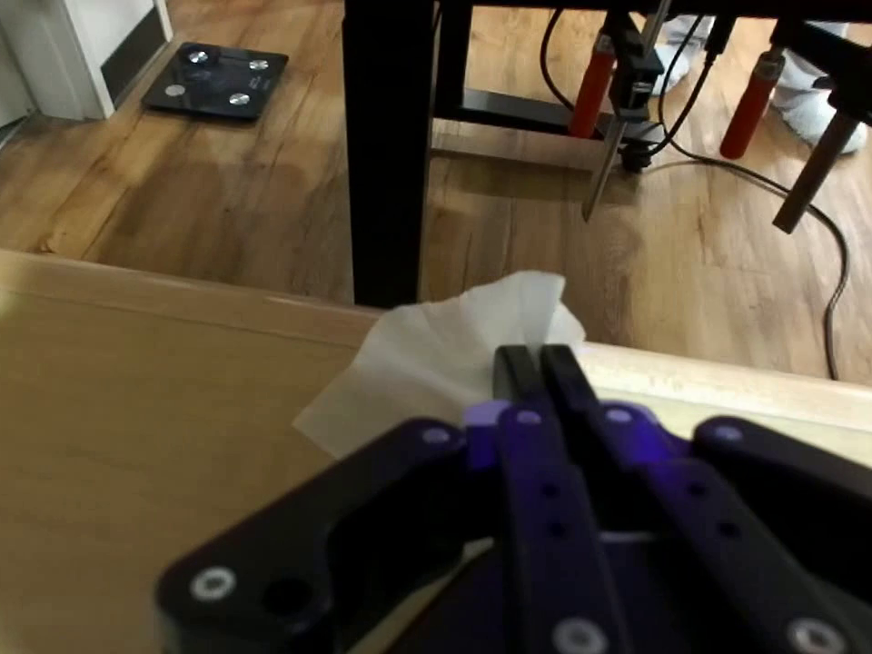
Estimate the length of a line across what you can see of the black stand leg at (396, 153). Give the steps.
Real size ≈ 8.0 cm
Opposite edges: (347, 153), (428, 153)
Apparent size = 428 - 347 = 81 px
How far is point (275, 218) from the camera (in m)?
1.335
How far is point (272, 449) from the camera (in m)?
0.173
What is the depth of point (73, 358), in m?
0.187
